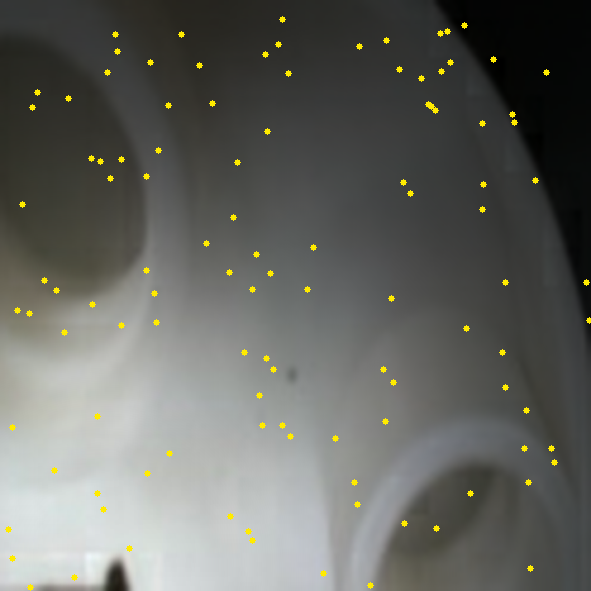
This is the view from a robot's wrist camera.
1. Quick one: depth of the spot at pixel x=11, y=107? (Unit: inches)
4.1 in.
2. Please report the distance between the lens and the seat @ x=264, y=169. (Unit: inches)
4.2 in.
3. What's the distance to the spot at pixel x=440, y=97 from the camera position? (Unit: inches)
4.1 in.
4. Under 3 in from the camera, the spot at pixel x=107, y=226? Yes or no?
No.
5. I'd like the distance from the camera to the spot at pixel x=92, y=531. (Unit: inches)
4.4 in.
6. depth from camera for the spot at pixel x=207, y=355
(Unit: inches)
4.4 in.
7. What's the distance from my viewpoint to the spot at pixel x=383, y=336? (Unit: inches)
4.4 in.
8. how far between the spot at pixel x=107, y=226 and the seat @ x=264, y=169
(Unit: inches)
0.9 in.
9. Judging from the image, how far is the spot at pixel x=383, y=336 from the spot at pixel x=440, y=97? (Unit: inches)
0.9 in.
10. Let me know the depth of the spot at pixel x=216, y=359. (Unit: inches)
4.5 in.
